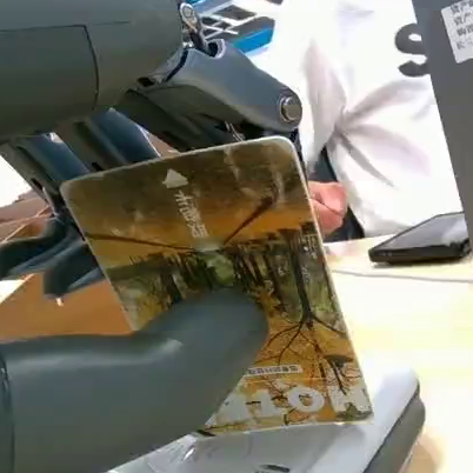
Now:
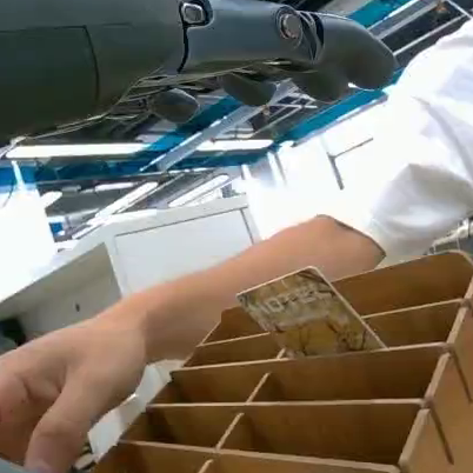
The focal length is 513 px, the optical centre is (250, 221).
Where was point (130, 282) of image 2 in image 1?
out of view
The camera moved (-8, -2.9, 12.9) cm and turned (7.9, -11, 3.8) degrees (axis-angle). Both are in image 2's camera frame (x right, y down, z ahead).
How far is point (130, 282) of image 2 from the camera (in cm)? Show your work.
In image 1: out of view, so can't triangulate
Depth by eye ~ 49.0 cm
